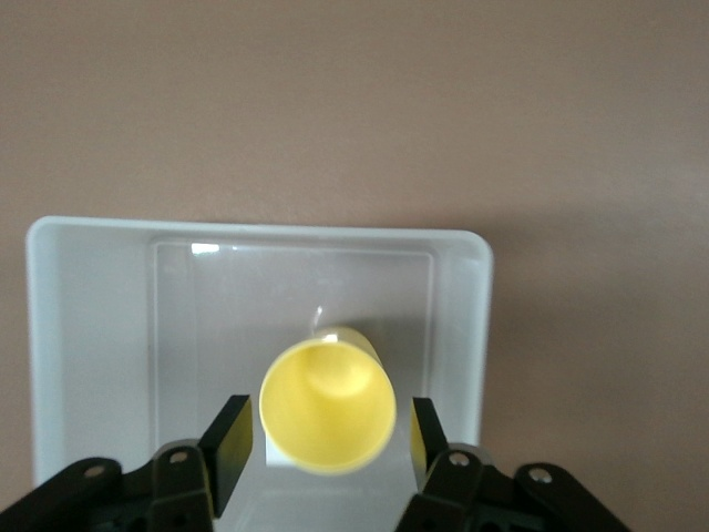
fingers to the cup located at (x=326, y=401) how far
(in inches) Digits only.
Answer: 6.2
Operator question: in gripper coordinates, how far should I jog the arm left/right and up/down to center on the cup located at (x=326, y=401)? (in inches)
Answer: left by 0.5; down by 1.9
